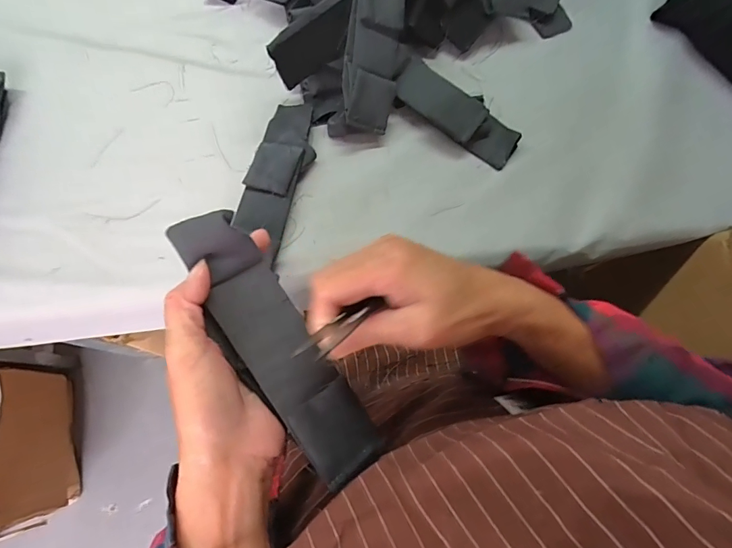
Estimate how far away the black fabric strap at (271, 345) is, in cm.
25.5
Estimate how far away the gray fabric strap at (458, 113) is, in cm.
43.1
